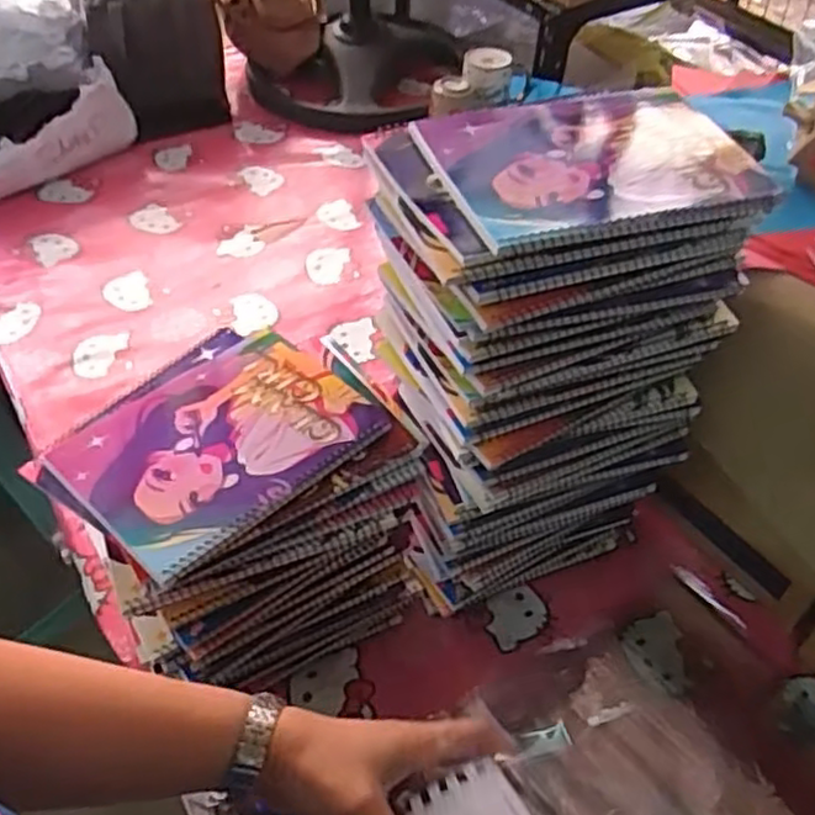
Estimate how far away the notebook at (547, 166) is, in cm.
52.2
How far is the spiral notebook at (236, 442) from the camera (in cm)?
59.6
